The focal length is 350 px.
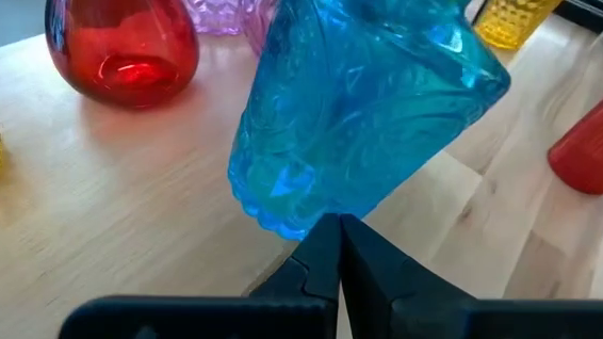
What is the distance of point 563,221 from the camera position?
24.1 cm

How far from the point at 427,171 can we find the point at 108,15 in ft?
0.700

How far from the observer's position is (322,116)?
3.74 inches

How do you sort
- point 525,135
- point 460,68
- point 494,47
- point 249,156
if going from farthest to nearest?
point 494,47 → point 525,135 → point 249,156 → point 460,68

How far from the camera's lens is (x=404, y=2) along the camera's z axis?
0.271 feet

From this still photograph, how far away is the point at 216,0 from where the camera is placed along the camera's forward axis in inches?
8.13

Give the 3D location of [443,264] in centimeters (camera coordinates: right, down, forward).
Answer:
(8.6, 5.8, 20.5)

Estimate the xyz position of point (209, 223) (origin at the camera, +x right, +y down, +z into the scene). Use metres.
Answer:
(-0.040, 0.023, 0.151)

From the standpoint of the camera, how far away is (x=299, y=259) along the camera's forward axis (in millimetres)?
73

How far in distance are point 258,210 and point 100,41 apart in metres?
0.102

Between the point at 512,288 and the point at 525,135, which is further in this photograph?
the point at 525,135

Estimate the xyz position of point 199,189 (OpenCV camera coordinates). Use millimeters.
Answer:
(-47, 9, 160)

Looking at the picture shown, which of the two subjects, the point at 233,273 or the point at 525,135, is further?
the point at 525,135

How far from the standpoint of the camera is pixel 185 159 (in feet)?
0.551

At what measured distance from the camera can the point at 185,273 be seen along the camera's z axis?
136 mm

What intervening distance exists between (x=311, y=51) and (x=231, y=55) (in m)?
0.146

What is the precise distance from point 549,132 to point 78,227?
357 millimetres

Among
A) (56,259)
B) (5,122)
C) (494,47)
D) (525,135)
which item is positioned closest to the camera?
(56,259)

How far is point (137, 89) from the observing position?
0.164 meters

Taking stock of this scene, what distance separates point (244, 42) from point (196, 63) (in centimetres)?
5.4

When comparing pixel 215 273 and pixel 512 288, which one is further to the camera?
pixel 512 288

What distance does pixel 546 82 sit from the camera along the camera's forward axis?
35.4 centimetres

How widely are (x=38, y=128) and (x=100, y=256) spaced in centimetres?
7.7
